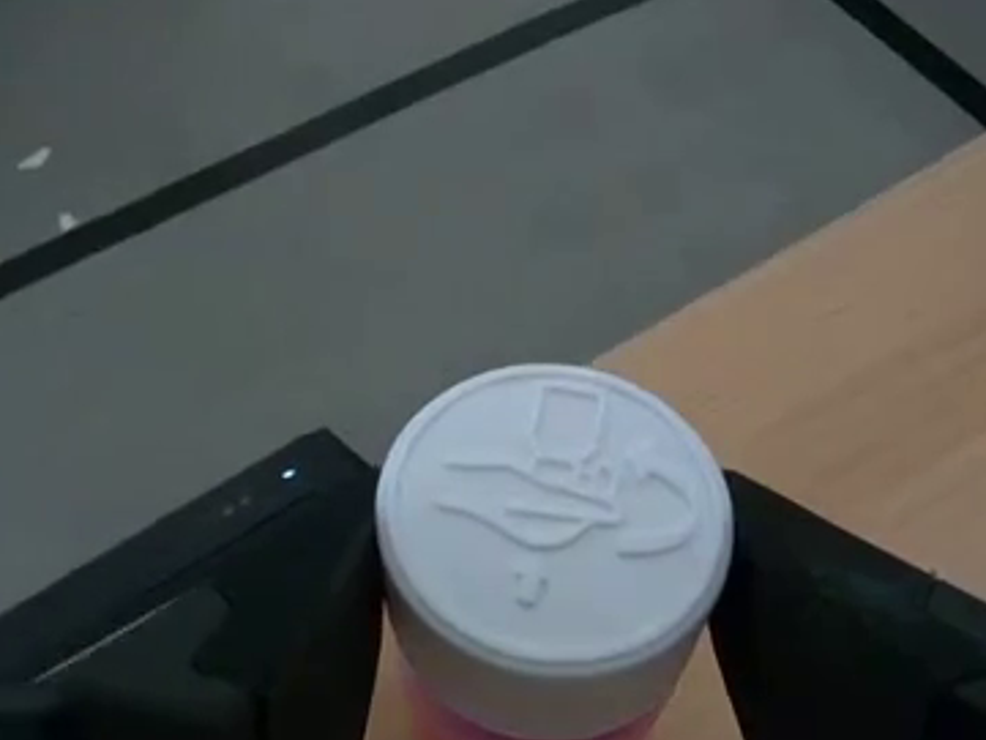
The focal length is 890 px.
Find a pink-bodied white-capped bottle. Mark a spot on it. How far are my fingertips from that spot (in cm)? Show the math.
Where the fingertips would meet: at (549, 521), depth ~ 11.0 cm
Pink-bodied white-capped bottle: at (550, 582), depth ~ 8.8 cm
Forward = object depth - fingertip depth = 8.8 - 11.0 = -2.2 cm
Right of the fingertips ~ -0.2 cm
Down from the fingertips ~ 0.3 cm
Distance = sqrt(forward**2 + right**2 + down**2) = sqrt((-2.2)**2 + (-0.2)**2 + 0.3**2) = 2.2 cm
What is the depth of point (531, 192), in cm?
147.4
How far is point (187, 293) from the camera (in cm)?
141.8
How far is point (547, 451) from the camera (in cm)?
9.5
